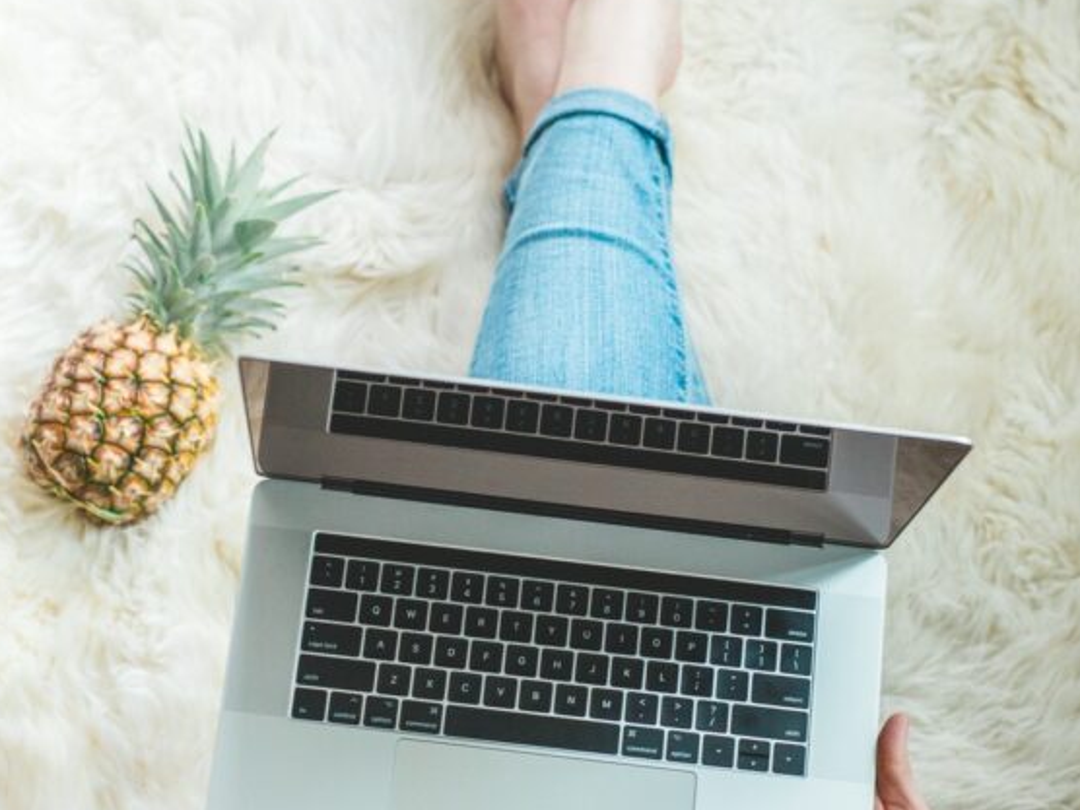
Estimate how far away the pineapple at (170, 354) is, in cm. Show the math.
Edges: (265, 142), (56, 499)
Actual span ≈ 30.7 cm
Span in the image = √((265 - 56)² + (499 - 142)²) = 414 px
Focal length ≈ 1440 px
Distance from the camera = focal length · actual span / span in the image = 1440 · 30.7 / 414 = 106.8 cm
